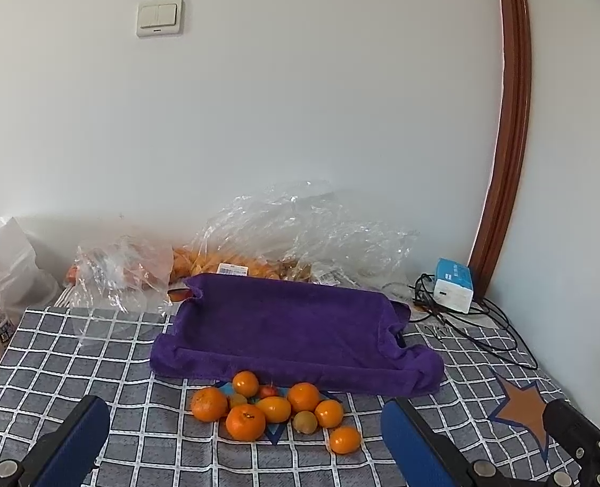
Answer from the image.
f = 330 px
From the look of it, the surface at <374, 182> is 0.694 meters from the camera.
Going straight from the surface at <374, 182> to the surface at <204, 70> covers 0.412 meters.
The surface at <510, 393> lies at a distance from the surface at <169, 174> of about 0.740 meters.
The surface at <510, 393> and the surface at <169, 174> differ in depth, and the closer of them is the surface at <510, 393>.
Looking through the camera, the surface at <164, 254> is about 0.549 meters away.
Along the camera's viewing axis, the surface at <271, 164> is 0.642 meters out.
